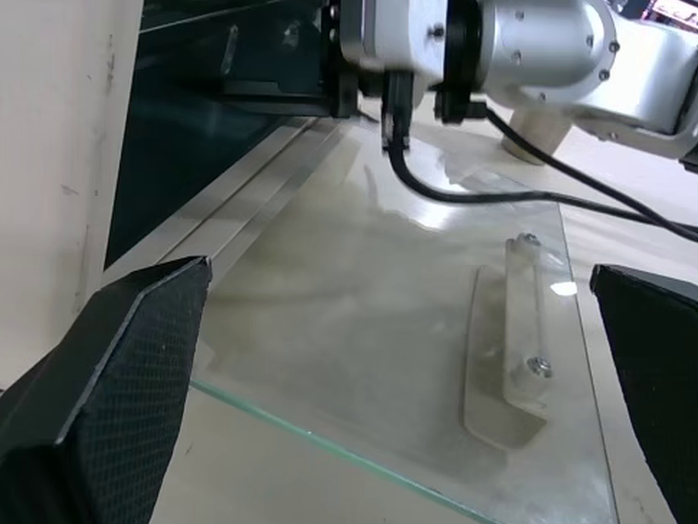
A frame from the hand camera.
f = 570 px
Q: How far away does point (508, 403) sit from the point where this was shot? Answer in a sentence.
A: In camera coordinates, point (508, 403) has a depth of 24.5 centimetres.
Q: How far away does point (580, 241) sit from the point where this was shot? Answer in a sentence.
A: In camera coordinates, point (580, 241) has a depth of 38.1 centimetres.
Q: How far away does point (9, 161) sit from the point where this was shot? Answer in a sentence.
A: In camera coordinates, point (9, 161) has a depth of 12.2 centimetres.
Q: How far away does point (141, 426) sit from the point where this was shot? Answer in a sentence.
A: In camera coordinates, point (141, 426) has a depth of 7.2 centimetres.
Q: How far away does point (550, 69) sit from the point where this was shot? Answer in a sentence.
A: In camera coordinates, point (550, 69) has a depth of 24.0 centimetres.
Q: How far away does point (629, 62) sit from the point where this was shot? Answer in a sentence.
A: In camera coordinates, point (629, 62) has a depth of 24.7 centimetres.
